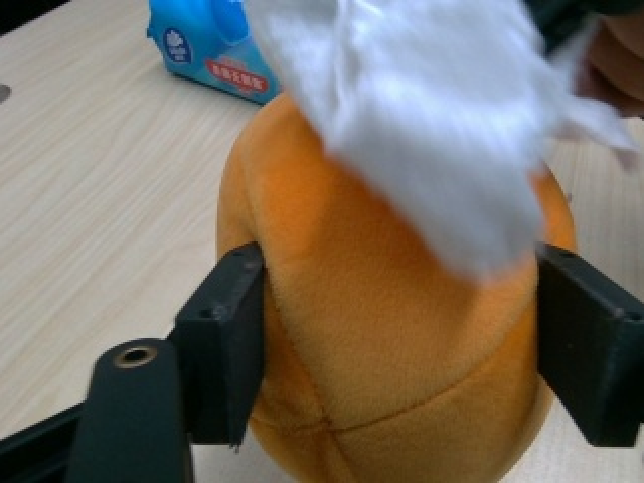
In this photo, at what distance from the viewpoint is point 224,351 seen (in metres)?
0.069

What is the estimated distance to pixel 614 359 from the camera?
0.067 m

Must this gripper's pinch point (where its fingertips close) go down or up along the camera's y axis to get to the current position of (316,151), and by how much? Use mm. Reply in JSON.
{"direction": "up", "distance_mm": 24}

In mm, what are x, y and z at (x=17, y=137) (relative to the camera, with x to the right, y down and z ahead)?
(-225, -77, 342)

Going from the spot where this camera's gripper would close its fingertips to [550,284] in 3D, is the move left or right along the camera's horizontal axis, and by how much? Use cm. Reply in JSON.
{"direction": "right", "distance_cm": 2.7}

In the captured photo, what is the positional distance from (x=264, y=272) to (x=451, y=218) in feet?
0.122

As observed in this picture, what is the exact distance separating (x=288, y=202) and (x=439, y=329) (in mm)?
36

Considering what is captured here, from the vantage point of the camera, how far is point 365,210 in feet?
0.255

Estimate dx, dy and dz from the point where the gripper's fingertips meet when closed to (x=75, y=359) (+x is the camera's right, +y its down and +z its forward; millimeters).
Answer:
(-135, 48, 102)

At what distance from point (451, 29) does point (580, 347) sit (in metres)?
0.059

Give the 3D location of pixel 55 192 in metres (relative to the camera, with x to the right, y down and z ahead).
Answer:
(-0.171, -0.032, 0.296)

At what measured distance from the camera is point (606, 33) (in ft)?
0.422

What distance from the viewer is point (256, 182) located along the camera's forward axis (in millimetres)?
87

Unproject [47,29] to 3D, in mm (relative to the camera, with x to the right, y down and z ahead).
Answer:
(-279, -217, 469)

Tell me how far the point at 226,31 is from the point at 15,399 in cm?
25.0

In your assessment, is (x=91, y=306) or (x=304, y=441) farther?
(x=91, y=306)

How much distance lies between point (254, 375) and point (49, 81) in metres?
0.416

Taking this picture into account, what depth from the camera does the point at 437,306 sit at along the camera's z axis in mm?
75

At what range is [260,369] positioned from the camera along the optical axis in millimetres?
85

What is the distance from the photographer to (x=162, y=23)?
34.4cm

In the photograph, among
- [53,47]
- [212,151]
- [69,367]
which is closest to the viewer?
[69,367]

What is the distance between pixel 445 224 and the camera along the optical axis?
0.227 feet

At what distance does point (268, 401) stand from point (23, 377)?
0.595 ft

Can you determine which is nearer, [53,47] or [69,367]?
[69,367]

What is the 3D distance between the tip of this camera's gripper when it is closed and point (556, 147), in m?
0.223

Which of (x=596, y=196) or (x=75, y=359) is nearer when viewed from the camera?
(x=75, y=359)

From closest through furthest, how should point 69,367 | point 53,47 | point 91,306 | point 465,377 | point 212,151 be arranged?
point 465,377 < point 69,367 < point 91,306 < point 212,151 < point 53,47
